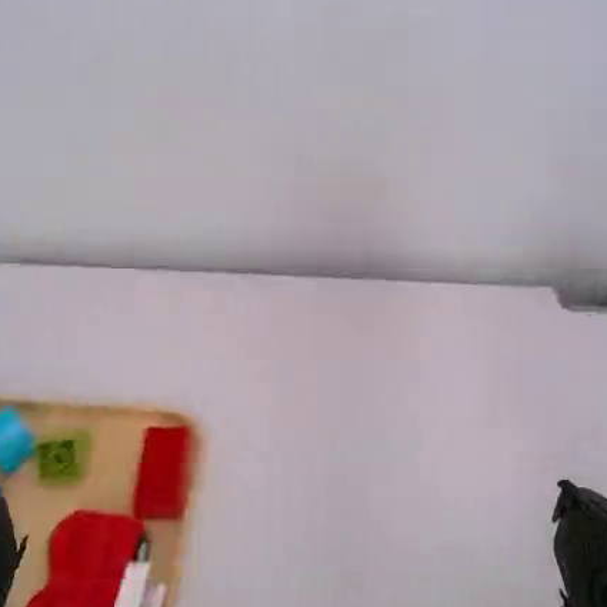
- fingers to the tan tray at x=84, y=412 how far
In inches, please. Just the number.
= 15.7
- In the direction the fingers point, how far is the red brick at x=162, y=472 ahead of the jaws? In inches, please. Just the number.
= 9.4
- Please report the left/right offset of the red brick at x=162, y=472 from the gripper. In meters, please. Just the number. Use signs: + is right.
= -0.087
